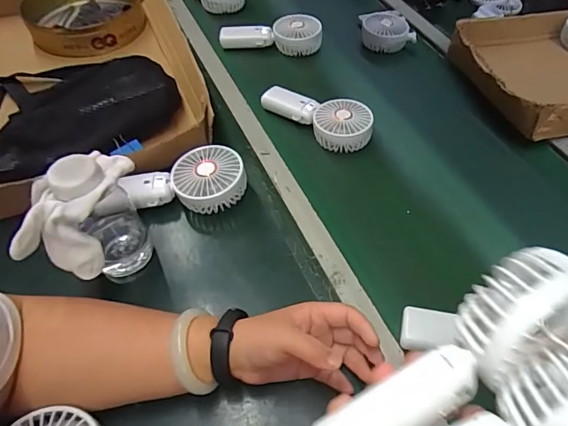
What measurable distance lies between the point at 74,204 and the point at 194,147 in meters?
0.192

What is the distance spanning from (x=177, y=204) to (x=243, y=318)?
0.208 meters

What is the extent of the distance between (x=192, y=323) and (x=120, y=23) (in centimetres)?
55.8

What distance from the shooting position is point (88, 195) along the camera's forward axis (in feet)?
1.304

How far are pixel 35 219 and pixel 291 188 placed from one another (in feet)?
0.958

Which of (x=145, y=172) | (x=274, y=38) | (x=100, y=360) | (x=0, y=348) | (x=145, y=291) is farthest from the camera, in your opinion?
(x=274, y=38)

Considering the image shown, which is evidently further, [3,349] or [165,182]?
[165,182]

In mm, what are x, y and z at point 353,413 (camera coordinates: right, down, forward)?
(37, 106, 224)

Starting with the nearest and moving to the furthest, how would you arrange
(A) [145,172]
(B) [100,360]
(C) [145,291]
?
(B) [100,360], (C) [145,291], (A) [145,172]

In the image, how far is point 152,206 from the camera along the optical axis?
53.7cm

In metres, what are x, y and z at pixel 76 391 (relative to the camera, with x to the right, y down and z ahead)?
(-0.173, 0.150, 0.386)

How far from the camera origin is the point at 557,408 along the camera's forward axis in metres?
0.189

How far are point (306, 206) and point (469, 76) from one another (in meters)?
0.398

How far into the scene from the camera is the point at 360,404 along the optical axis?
22.6cm

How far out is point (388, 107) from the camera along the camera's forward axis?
728mm

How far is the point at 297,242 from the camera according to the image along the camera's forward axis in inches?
20.35

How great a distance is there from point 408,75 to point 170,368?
0.622 metres

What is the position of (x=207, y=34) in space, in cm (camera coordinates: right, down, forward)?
(-13.4, -31.8, 78.0)

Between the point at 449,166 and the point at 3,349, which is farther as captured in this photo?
the point at 449,166

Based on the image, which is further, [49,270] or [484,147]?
[484,147]

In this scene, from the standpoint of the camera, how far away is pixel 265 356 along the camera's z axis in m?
0.366

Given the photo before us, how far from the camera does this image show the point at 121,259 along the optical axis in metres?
0.500

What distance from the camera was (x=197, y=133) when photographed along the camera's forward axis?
0.561 metres
